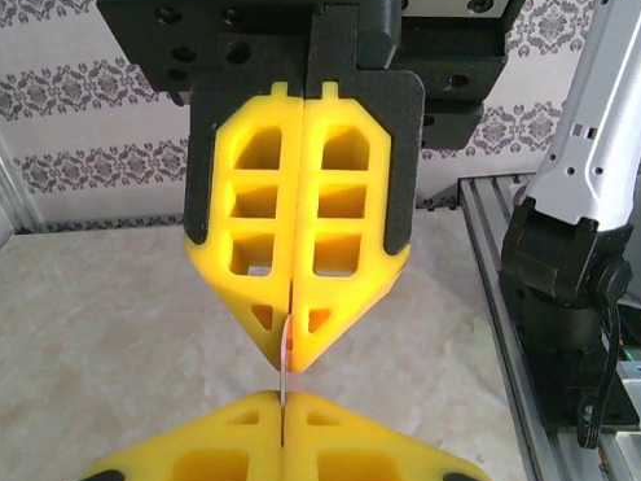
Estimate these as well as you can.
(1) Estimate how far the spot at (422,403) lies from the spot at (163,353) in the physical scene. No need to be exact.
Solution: Roughly 11 inches.
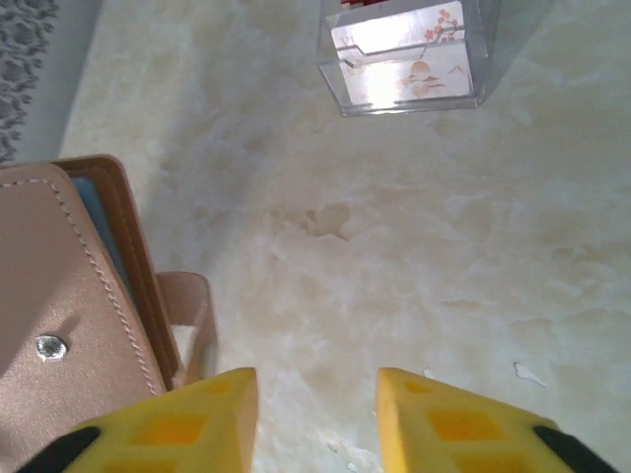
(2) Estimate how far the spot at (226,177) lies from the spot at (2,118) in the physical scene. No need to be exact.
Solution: Roughly 18 inches.
